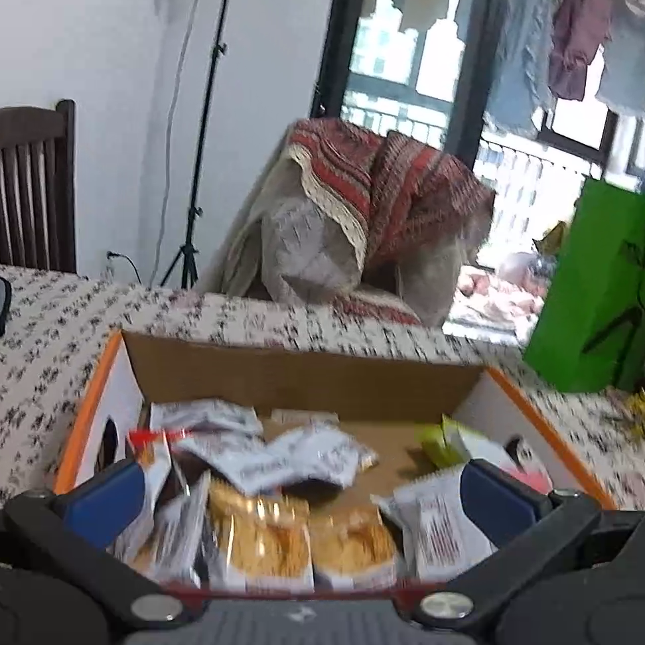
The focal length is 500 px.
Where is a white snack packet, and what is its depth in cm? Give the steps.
Position in the image: (202, 413)
Edge pixels: (150, 412), (258, 418)
Size in the image = sqrt((258 - 150)^2 + (418 - 412)^2) = 108 px
Actual size: about 8.6 cm
Distance = focal length * actual size / size in the image = 500 * 8.6 / 108 = 39.8 cm
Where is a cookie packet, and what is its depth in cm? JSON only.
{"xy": [354, 550], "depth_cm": 28.7}
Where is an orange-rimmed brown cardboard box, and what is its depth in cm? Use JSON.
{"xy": [383, 401], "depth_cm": 43.1}
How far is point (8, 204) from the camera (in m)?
0.786
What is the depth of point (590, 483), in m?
0.287
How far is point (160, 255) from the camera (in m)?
1.775
